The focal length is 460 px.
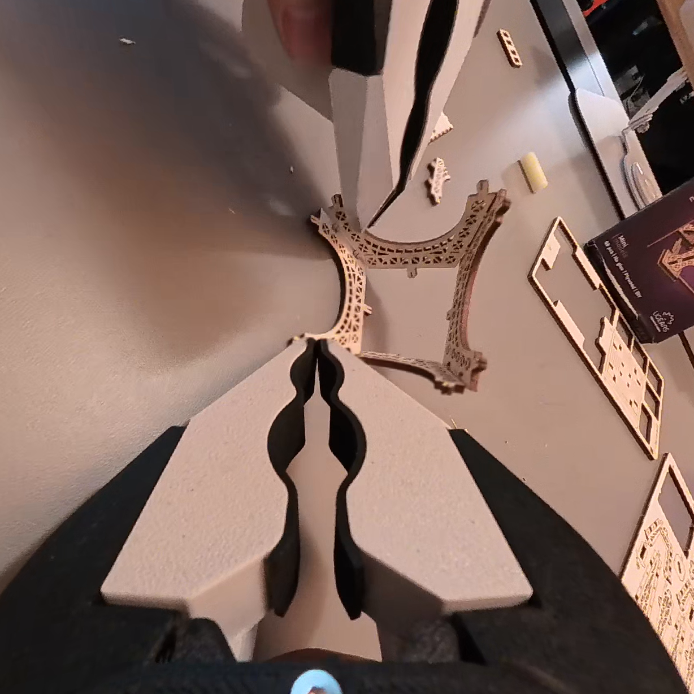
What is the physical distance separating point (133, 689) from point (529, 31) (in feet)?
1.773

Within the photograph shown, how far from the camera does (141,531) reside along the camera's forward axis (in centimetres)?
6.8

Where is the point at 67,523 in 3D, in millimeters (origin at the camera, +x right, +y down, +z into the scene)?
(-46, 29, 69)

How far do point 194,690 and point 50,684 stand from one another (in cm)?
1.9

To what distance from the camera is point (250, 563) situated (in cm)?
6.4

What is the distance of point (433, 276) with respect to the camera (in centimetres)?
22.9

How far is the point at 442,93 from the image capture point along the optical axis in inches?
6.29

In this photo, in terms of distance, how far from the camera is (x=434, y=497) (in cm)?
7.8

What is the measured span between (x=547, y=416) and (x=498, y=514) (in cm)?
20.1

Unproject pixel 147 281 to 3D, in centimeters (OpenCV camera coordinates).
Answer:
(-6.0, -1.8, 13.3)

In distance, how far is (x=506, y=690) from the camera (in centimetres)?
4.9

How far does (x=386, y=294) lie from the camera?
0.664 ft

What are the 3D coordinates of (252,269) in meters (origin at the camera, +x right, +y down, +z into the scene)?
(-0.034, -0.026, 0.159)

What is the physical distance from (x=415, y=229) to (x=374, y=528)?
18.4cm

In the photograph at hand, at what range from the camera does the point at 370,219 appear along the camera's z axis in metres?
0.173

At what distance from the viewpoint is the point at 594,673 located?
0.055 meters
